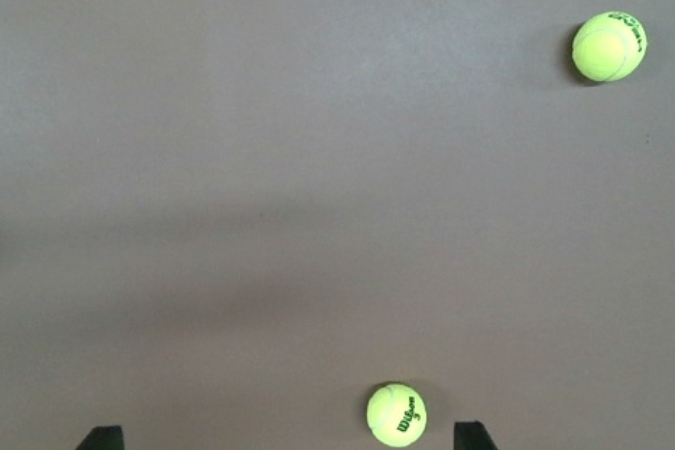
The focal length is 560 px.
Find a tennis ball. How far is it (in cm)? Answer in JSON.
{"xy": [610, 44], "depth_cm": 53.5}
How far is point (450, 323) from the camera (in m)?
0.655
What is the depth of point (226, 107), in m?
0.612
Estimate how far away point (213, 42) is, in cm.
59.8
